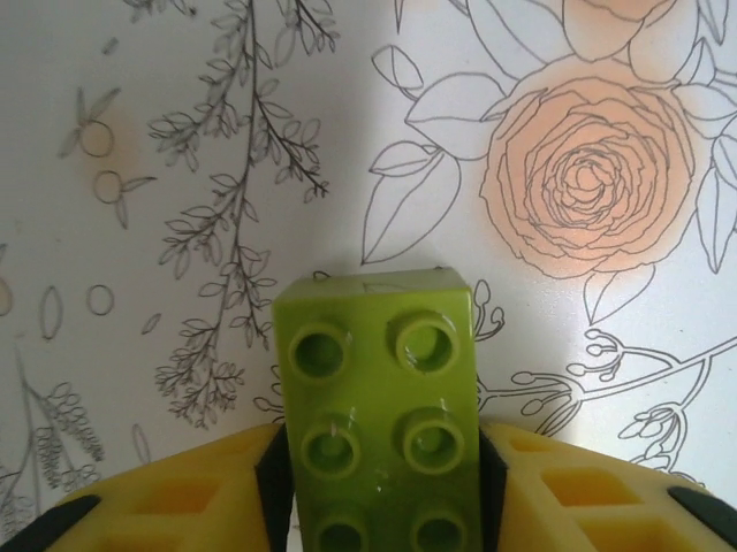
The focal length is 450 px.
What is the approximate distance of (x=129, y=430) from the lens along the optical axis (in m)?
0.096

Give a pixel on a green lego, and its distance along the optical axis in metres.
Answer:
[374, 346], 0.073 metres

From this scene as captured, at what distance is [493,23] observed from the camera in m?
0.078

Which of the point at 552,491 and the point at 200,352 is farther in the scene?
the point at 200,352

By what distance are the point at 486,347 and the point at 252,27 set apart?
75mm

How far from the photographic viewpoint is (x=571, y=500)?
0.230 ft

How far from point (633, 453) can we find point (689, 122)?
0.217 feet

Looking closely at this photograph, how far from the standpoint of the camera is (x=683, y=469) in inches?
3.65

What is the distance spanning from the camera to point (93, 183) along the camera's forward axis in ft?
0.284

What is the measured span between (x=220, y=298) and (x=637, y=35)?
0.091m

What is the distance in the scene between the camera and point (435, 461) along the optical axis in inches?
2.97

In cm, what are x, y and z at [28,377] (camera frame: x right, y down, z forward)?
(-7.4, 2.2, 9.5)

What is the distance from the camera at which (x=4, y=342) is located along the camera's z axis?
0.307 ft

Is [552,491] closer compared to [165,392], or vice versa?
[552,491]

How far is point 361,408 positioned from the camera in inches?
2.97

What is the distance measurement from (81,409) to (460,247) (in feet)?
0.286

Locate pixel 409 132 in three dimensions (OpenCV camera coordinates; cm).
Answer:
(0.7, -2.7, 8.2)
